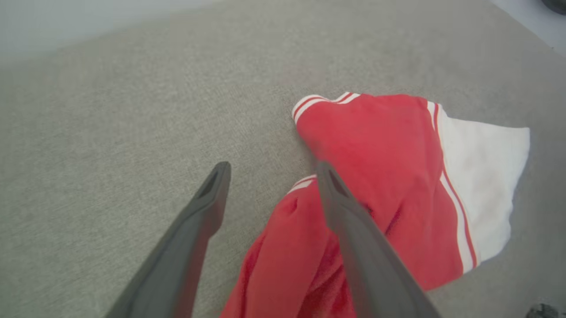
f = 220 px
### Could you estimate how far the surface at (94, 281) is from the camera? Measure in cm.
About 13.7 centimeters from the camera.

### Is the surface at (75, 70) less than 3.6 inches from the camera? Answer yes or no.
No

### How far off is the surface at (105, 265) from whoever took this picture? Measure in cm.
It's roughly 14.2 centimeters from the lens.

